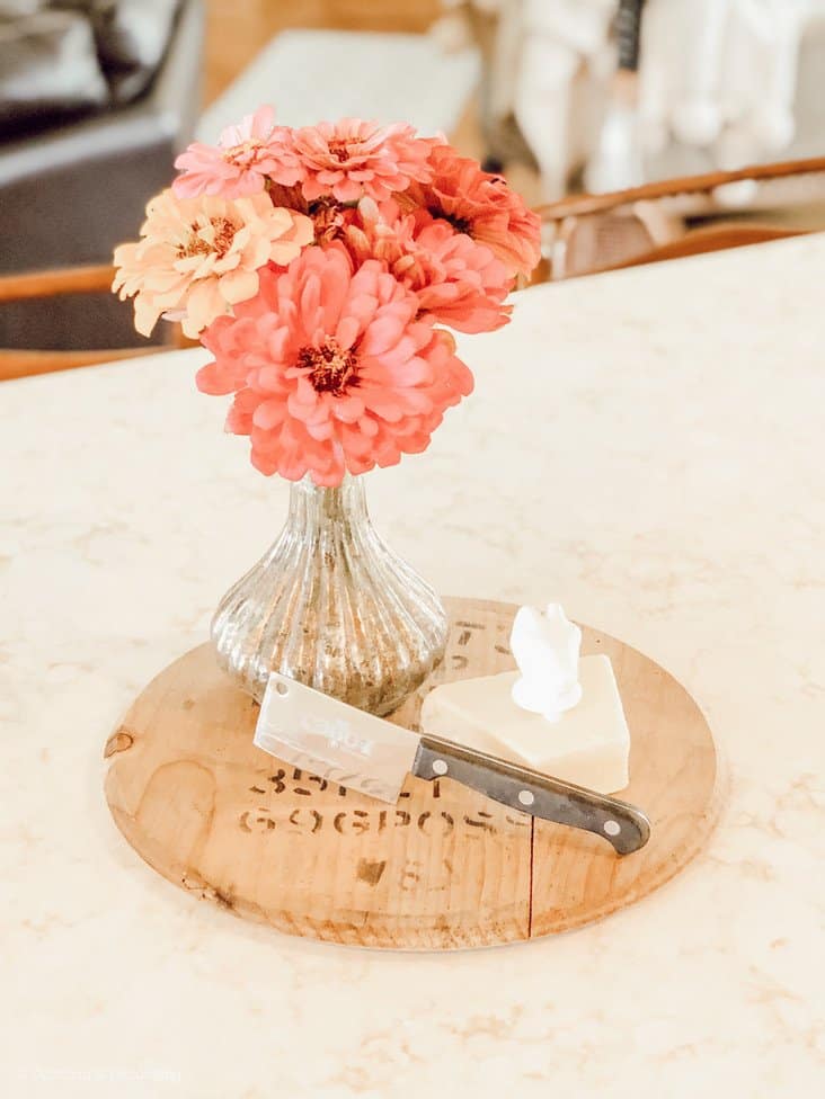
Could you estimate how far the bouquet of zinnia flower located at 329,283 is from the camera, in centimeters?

Relative to the camera, the bouquet of zinnia flower located at 329,283 sits at a depth of 74.3 cm.

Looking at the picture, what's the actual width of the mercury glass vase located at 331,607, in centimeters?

The physical width of the mercury glass vase located at 331,607 comes out to 8.7 cm.

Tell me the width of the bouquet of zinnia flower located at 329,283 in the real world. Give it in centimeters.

To fit around the bouquet of zinnia flower located at 329,283, the fingers should spread 15.6 cm.

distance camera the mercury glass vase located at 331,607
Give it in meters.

The estimated depth of the mercury glass vase located at 331,607 from the camera is 0.847 m.

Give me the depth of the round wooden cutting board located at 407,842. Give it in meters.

The depth of the round wooden cutting board located at 407,842 is 0.819 m.

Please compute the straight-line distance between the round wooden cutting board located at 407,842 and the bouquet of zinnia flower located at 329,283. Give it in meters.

The segment joining the round wooden cutting board located at 407,842 and the bouquet of zinnia flower located at 329,283 has a length of 0.236 m.

